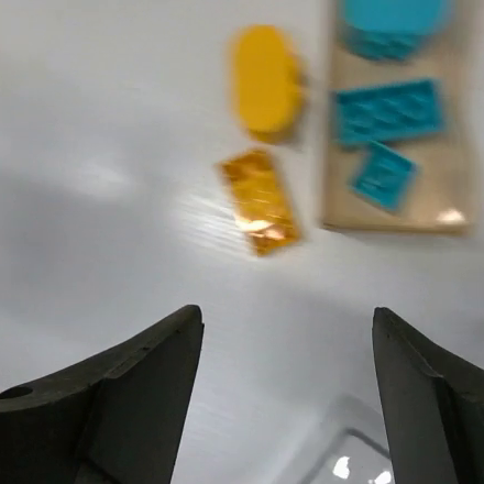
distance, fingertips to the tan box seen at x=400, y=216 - 15.6 cm.
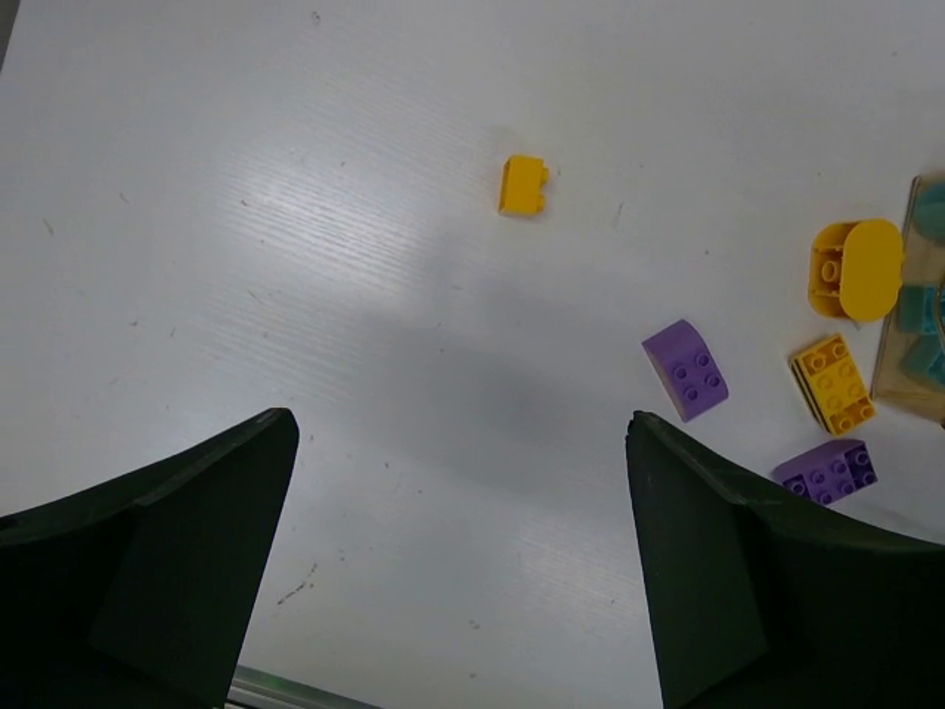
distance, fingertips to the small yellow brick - 21.8 cm.
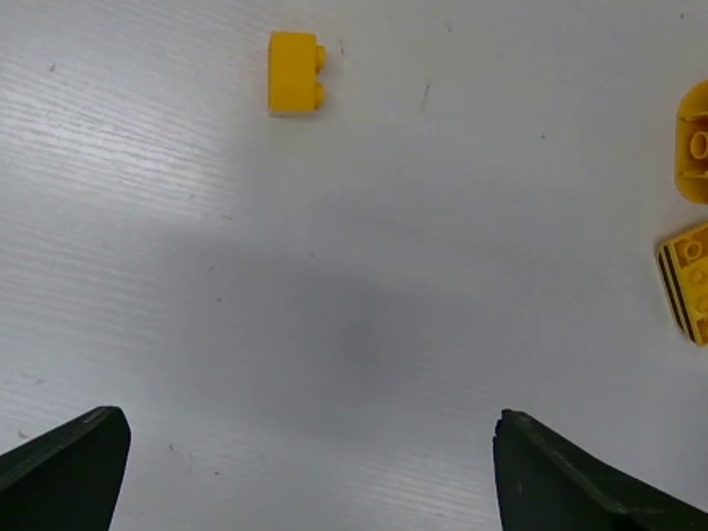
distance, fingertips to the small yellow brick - 18.4 cm.
